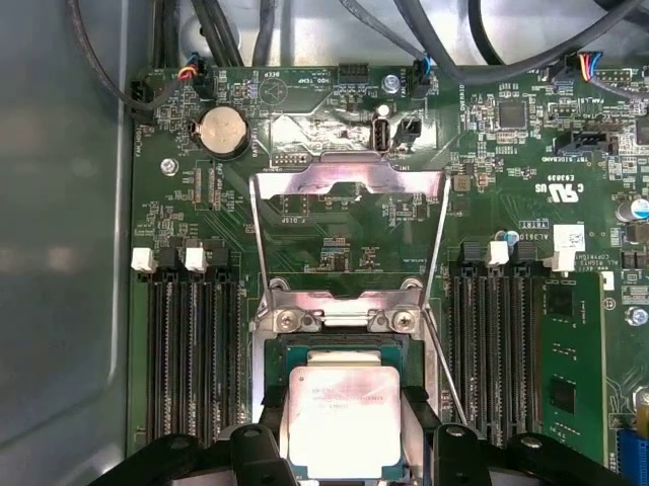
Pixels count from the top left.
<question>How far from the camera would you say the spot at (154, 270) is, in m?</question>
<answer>0.156 metres.</answer>
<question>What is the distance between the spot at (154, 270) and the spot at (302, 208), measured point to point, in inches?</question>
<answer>2.5 inches.</answer>
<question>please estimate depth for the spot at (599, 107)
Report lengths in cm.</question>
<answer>17.0 centimetres.</answer>
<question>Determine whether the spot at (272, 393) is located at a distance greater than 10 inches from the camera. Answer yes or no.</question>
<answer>No.</answer>
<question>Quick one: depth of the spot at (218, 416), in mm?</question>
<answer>164 millimetres.</answer>
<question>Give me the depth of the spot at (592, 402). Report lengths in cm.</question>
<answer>13.4 centimetres.</answer>
